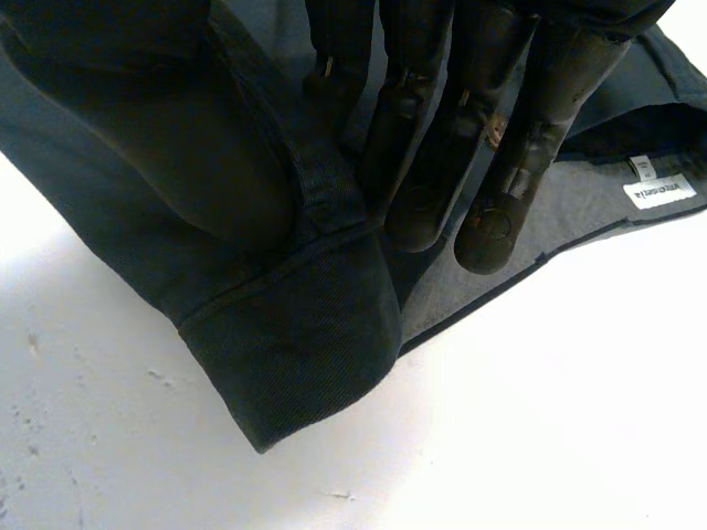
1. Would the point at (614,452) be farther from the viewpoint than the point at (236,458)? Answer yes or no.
Yes.
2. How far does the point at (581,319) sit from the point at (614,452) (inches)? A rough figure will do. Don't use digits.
Two inches.
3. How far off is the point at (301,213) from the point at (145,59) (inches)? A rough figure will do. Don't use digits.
Two inches.
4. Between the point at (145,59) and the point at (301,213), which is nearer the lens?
The point at (145,59).
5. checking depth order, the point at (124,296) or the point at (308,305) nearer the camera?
The point at (308,305).
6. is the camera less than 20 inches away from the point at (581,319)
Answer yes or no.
Yes.
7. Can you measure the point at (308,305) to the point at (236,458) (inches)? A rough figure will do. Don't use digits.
Two inches.
